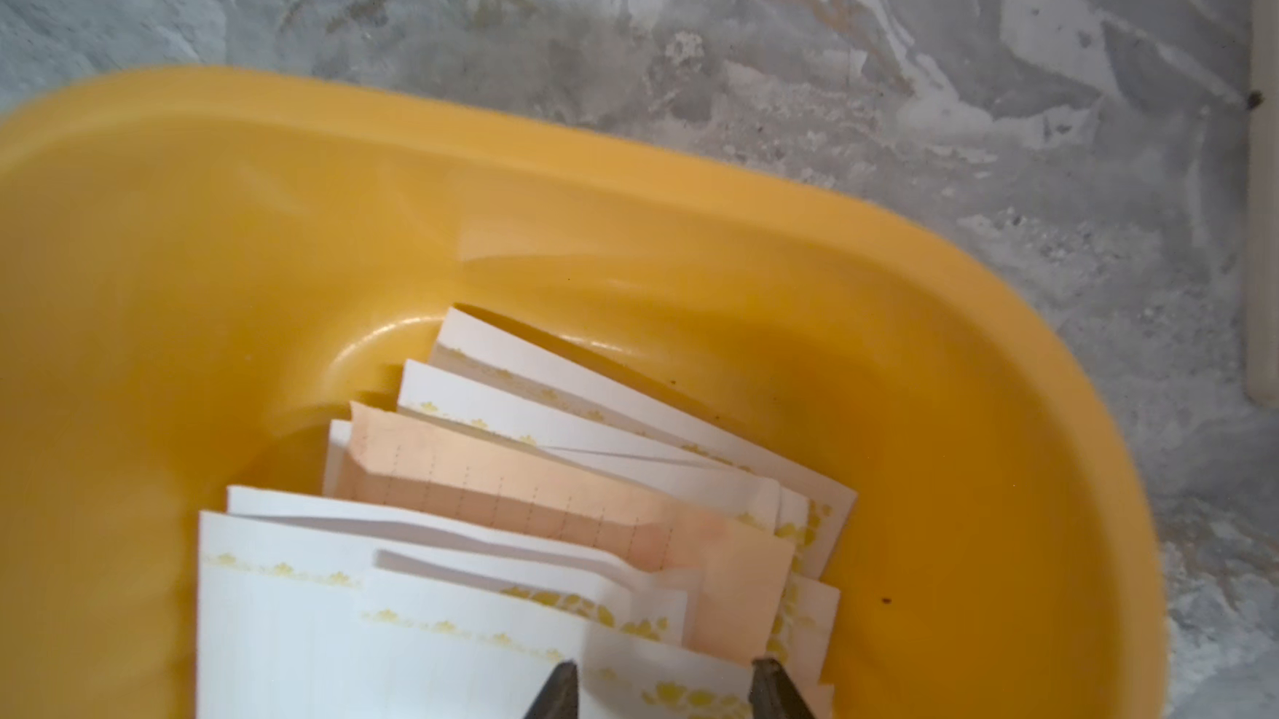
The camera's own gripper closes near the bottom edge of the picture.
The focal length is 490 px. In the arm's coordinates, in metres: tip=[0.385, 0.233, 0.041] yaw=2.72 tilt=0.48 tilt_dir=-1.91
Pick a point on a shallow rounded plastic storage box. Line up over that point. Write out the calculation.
Shallow rounded plastic storage box: at (250, 231)
Spot straight below the gripper: (675, 678)
Error right in the picture: about -0.066 m
Error up in the picture: about 0.077 m
Picture right, in the arm's axes = (cos(yaw), sin(yaw)) = (cos(2.72), sin(2.72)) = (-0.912, 0.409)
Picture up, in the arm's axes = (-sin(yaw), cos(yaw)) = (-0.409, -0.912)
Move = error right * picture right + error up * picture up = -0.066 * (-0.912, 0.409) + 0.077 * (-0.409, -0.912) = (0.029, -0.097) m
Target = tip + move = (0.385, 0.233) + (0.029, -0.097) = (0.414, 0.136) m
Length of the move = sqrt(0.029^2 + (-0.097)^2) = 0.101 m
Lined up already (within 0.02 m)? 0.101 >= 0.02, so no
